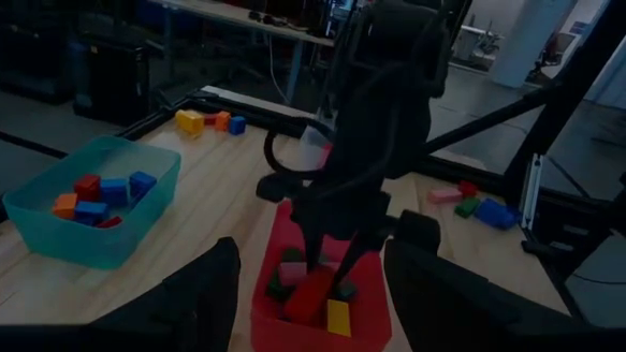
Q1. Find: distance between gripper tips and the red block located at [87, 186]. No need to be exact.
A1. ~17 inches

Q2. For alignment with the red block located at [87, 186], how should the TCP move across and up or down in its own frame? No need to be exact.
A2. left: 10 inches / down: 3 inches

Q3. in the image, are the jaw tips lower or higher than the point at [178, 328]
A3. higher

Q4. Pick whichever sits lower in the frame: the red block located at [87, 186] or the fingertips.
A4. the fingertips

